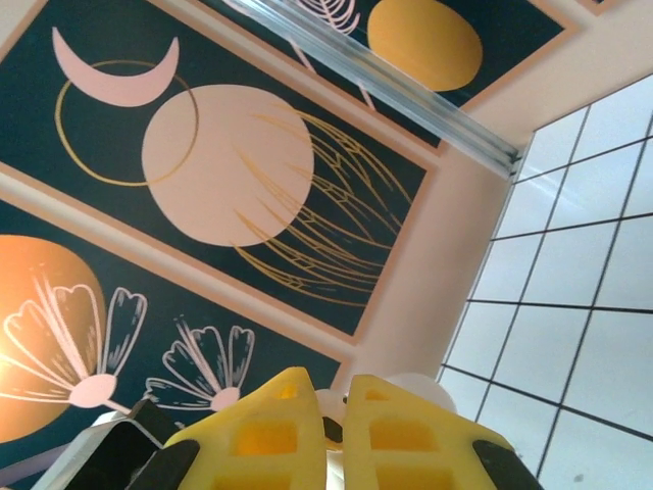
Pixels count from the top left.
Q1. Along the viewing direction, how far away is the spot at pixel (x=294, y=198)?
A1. 0.626 m.

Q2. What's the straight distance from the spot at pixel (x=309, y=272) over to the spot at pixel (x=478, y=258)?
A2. 0.266 m.

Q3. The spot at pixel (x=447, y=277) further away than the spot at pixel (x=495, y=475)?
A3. Yes.

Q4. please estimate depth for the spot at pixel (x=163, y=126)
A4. 0.582 m.

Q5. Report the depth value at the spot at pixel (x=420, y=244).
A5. 0.670 m.

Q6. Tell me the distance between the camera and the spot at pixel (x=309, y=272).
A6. 0.620 m.

